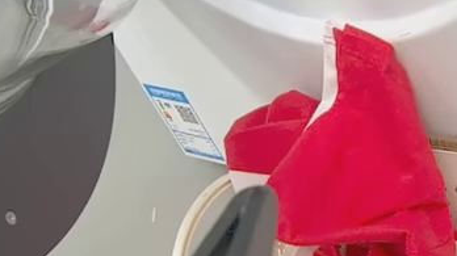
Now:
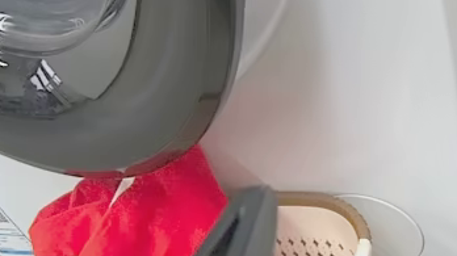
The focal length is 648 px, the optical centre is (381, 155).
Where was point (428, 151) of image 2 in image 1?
out of view
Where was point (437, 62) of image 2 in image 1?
out of view
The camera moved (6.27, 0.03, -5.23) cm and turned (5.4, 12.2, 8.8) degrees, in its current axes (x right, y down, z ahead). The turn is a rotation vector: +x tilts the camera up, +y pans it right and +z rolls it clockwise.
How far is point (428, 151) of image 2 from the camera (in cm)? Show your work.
Match in image 1: out of view, so can't triangulate
Estimated depth ≈ 51.9 cm
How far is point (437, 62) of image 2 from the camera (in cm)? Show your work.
Match in image 1: out of view, so can't triangulate
Estimated depth ≈ 46.0 cm
